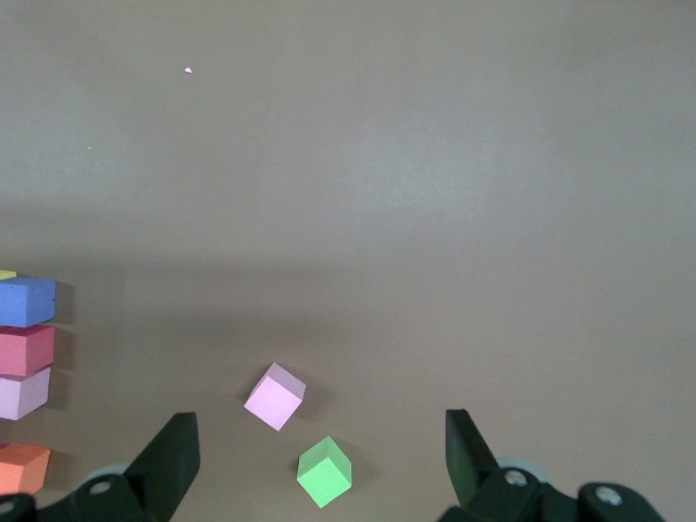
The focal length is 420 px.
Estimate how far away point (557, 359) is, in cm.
65.7
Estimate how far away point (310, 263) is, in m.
0.640
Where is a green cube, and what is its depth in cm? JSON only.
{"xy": [324, 471], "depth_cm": 61.9}
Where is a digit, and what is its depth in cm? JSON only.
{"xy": [27, 360], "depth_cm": 60.0}
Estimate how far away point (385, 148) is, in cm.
62.0
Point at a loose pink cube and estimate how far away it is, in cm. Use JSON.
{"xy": [274, 397], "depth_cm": 60.7}
